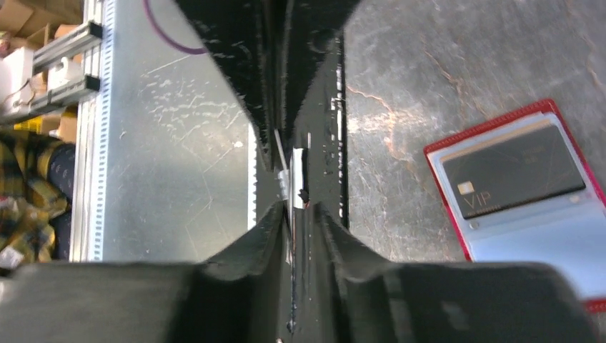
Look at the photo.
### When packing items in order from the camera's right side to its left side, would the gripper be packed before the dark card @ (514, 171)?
no

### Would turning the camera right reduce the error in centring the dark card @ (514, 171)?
yes

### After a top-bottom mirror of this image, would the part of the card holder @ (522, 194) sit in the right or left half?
right

